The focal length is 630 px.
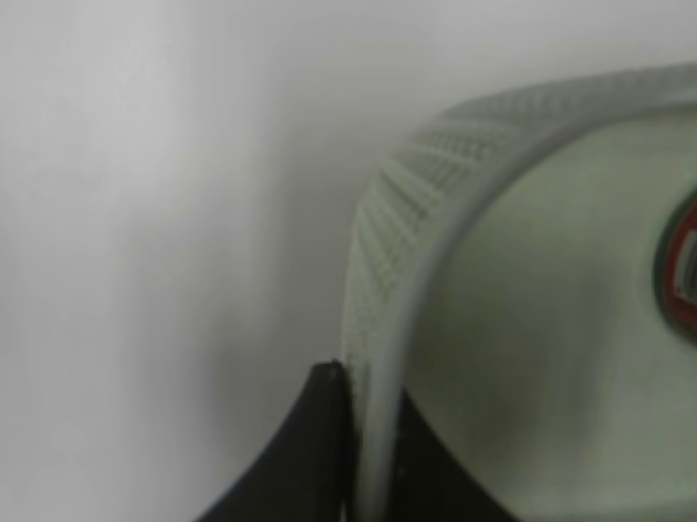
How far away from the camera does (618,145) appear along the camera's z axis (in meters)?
0.184

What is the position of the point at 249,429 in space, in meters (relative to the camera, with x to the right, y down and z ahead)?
(-0.037, 0.063, 0.239)

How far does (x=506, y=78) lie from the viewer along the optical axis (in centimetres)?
21.9

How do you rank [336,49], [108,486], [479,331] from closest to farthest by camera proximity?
[479,331] → [336,49] → [108,486]

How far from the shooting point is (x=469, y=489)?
0.258ft

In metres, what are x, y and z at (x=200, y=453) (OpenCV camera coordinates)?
(-0.055, 0.072, 0.238)

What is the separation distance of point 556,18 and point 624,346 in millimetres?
114

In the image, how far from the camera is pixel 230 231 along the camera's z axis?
219 mm

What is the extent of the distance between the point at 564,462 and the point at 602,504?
21 mm

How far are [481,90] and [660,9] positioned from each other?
2.86 inches

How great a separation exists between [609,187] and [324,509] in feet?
0.483

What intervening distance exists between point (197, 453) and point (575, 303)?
0.477 feet

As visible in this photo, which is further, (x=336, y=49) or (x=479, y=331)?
(x=336, y=49)

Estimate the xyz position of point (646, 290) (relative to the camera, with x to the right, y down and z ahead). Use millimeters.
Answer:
(92, 9, 197)

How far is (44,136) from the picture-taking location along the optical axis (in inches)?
7.87

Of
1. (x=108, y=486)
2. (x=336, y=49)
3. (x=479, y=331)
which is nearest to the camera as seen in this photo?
(x=479, y=331)

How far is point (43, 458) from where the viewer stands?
0.742ft

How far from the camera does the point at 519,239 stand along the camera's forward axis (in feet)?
0.607

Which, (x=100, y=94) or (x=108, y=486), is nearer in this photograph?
(x=100, y=94)

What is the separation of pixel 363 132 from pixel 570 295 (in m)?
0.086

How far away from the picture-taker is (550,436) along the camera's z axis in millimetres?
198

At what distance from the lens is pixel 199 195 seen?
0.214 metres

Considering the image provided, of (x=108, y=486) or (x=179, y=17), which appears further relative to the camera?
(x=108, y=486)
